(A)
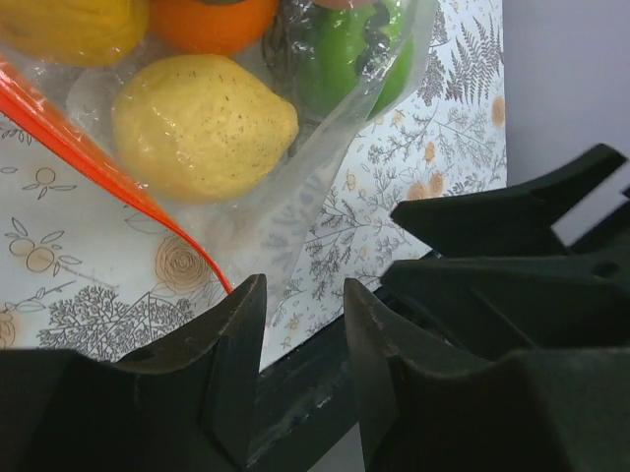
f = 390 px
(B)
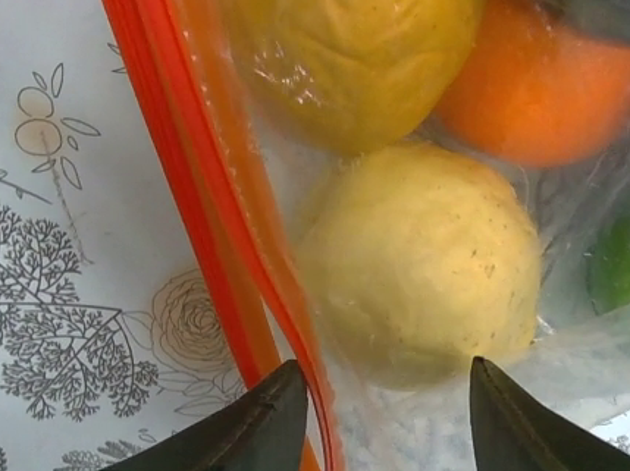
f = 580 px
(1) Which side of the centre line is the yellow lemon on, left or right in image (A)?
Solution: Left
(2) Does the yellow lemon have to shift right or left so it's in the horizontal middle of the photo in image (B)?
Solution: Left
